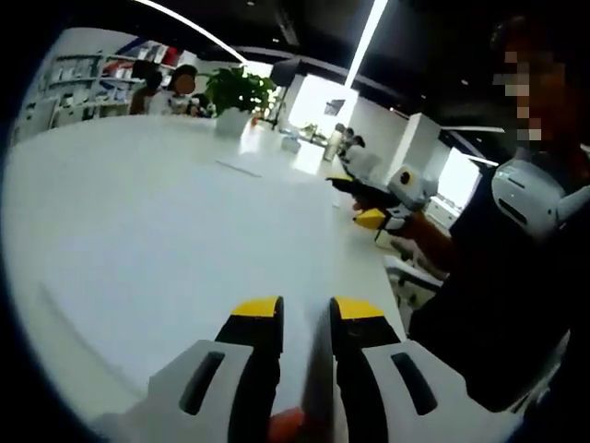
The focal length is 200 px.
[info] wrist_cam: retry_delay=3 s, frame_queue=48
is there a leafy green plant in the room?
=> yes, there is
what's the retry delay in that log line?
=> the retry delay is 3 s.
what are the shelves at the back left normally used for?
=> they're normally used for storing or displaying things like books.
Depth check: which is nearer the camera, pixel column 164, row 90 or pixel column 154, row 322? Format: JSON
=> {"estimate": "pixel column 154, row 322"}
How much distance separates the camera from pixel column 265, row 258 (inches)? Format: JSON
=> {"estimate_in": 6.8}
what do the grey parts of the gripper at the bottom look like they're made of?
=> they look like they're made of hard plastic.
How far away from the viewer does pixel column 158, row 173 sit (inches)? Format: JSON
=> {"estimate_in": 9.4}
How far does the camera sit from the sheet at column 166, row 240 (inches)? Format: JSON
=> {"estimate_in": 5.6}
